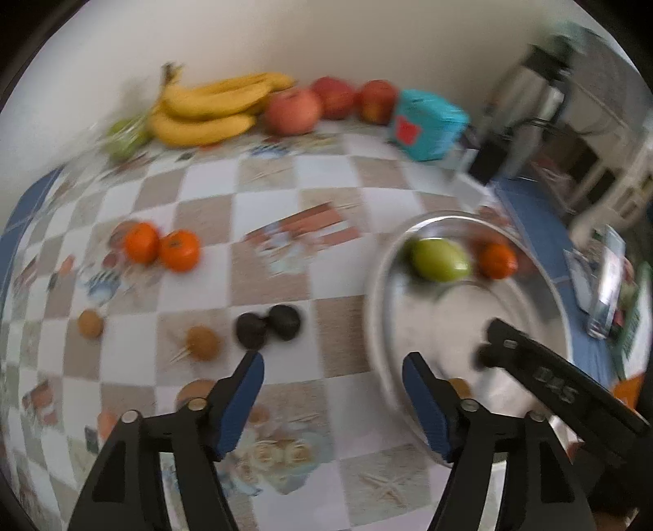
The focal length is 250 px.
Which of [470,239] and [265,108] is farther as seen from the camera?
[265,108]

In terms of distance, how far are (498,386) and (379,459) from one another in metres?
0.128

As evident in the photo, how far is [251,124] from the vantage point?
10.73 inches

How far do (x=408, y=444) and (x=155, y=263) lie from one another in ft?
0.870

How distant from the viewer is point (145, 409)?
0.456ft

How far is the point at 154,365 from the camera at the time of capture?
0.511 ft

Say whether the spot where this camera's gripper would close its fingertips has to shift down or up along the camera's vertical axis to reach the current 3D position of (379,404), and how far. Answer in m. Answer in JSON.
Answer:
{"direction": "down", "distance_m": 0.051}

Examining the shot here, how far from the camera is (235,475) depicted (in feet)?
0.429

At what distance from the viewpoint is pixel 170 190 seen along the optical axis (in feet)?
0.751

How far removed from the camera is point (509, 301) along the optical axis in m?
0.220

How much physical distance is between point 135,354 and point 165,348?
3.3 cm

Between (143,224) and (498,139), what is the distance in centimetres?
38.0

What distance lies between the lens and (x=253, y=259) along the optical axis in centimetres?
20.6

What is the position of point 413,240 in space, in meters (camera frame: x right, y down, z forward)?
(0.071, -0.040, 0.203)

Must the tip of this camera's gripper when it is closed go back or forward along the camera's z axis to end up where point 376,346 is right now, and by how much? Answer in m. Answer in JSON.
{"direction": "forward", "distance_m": 0.023}

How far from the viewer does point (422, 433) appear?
13.2 centimetres

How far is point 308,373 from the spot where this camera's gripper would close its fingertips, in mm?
52

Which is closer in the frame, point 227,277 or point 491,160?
point 227,277

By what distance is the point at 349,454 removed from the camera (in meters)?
0.149

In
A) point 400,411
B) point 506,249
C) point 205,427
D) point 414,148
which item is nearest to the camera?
point 205,427

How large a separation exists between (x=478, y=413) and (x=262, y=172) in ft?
0.920

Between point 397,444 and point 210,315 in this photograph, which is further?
point 210,315

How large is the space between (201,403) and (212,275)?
0.471 ft

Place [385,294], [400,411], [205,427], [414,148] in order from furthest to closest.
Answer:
[414,148], [385,294], [400,411], [205,427]

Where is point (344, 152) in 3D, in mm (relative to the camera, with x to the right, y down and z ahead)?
(18, -172, 285)

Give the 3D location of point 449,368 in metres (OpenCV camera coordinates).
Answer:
(0.099, 0.067, 0.185)

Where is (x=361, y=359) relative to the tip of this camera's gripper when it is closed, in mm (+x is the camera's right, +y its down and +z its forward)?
(23, 19, 50)
